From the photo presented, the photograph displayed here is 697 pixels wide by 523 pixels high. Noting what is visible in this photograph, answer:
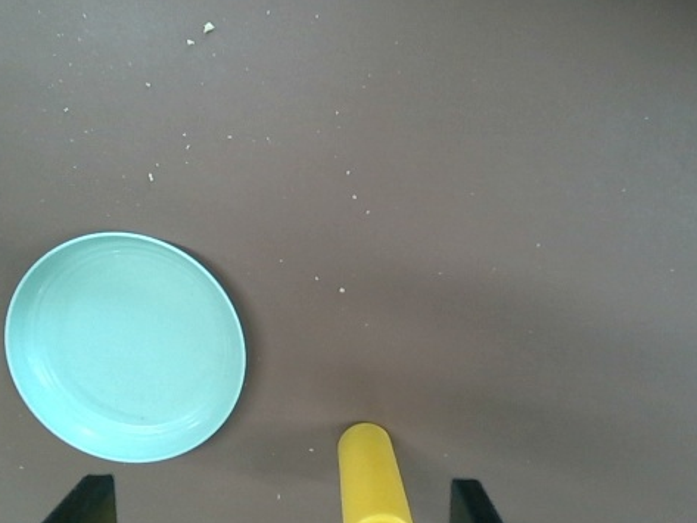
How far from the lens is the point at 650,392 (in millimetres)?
493

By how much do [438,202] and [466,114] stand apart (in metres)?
0.071

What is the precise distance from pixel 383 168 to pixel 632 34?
0.210 meters

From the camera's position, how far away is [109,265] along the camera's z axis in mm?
459

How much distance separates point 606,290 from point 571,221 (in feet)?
0.219

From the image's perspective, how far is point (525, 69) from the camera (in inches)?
17.48

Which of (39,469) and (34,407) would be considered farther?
(39,469)

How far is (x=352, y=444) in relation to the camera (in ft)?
1.525

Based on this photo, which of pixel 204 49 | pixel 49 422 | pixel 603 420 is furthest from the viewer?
pixel 603 420

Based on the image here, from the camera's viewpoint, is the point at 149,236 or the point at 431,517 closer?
the point at 149,236

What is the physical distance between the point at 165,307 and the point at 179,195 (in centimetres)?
9.4

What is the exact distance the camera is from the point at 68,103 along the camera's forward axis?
442 millimetres

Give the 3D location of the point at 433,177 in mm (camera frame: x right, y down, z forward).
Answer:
(67, -66, 458)

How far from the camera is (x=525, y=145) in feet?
1.490

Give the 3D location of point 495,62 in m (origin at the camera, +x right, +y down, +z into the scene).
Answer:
(0.111, -0.151, 0.442)

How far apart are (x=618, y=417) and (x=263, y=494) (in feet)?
1.056

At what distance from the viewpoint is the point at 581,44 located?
1.447ft

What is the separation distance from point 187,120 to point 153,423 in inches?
10.26

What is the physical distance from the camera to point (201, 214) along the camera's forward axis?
46.0cm

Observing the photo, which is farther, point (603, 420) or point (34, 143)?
point (603, 420)

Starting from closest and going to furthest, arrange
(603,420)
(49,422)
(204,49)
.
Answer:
(204,49), (49,422), (603,420)

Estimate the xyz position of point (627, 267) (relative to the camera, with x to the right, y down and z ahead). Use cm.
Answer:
(22.7, 0.5, 47.3)

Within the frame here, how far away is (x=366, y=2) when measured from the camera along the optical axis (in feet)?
1.420
